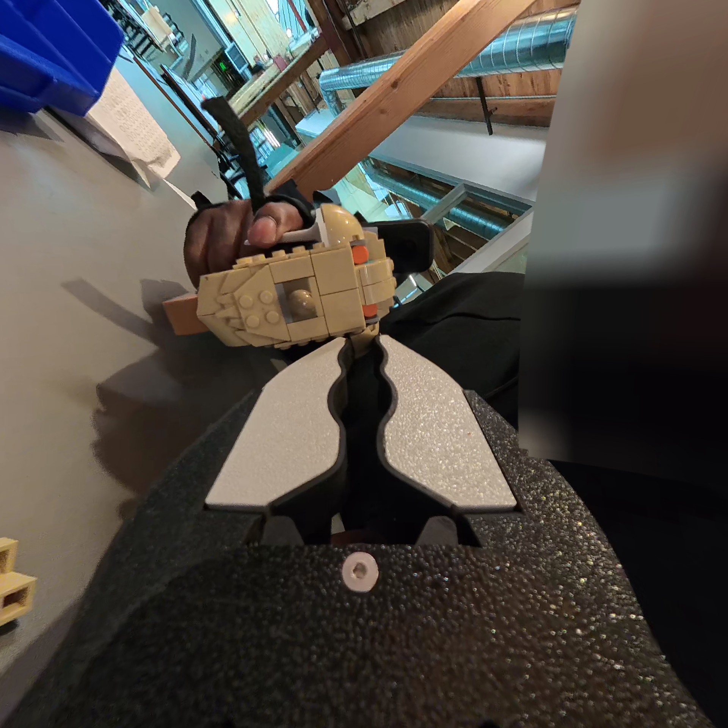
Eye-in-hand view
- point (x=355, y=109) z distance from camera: 1.409 m
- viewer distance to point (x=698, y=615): 0.155 m
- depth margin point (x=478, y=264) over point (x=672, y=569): 2.170 m
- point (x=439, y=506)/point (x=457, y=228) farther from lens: Point (x=457, y=228)
